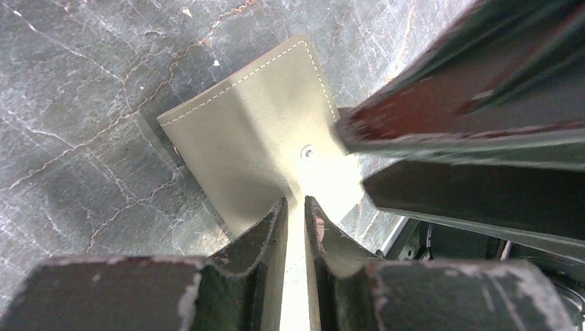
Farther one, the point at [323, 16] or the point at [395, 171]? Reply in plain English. the point at [323, 16]
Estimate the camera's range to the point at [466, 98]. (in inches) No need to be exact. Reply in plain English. It's roughly 3 inches from the lens.
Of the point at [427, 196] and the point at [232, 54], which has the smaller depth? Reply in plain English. The point at [427, 196] is closer.
